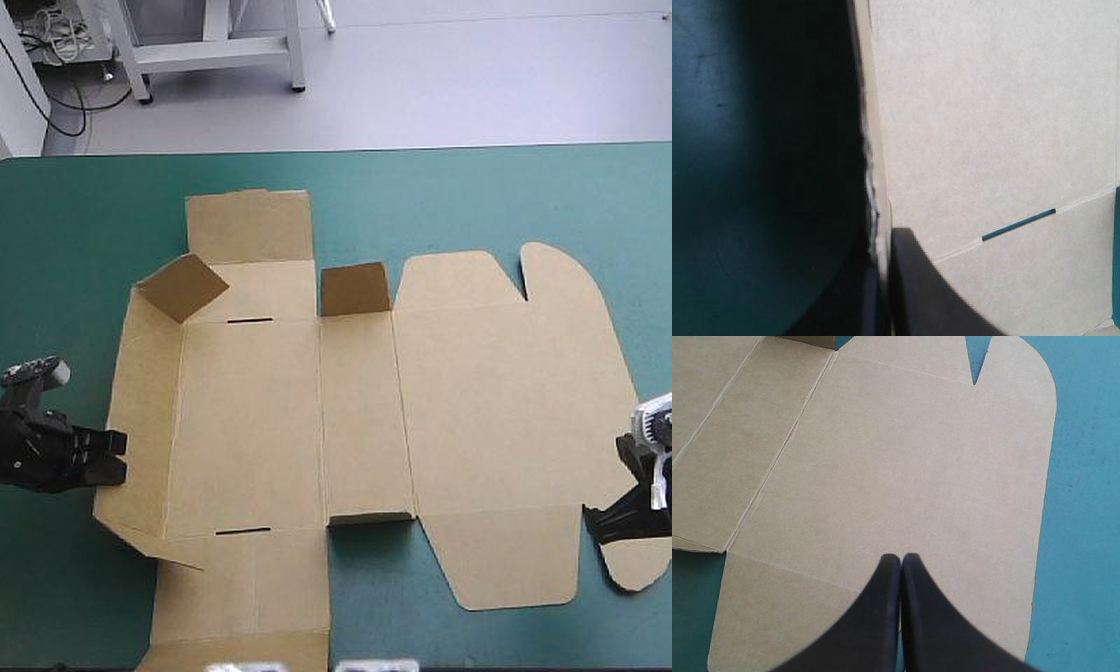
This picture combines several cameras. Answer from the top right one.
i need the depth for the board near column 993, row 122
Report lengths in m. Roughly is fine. Maybe 0.22 metres.
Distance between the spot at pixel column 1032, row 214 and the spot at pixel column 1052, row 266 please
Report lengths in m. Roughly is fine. Best guess: 0.04 metres.
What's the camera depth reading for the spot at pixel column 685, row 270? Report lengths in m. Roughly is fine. The spot at pixel column 685, row 270 sits about 0.15 metres away.
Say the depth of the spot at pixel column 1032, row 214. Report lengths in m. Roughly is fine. That's 0.25 metres.
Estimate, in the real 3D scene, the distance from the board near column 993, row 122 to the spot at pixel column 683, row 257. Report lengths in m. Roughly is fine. Roughly 0.16 metres in a straight line.
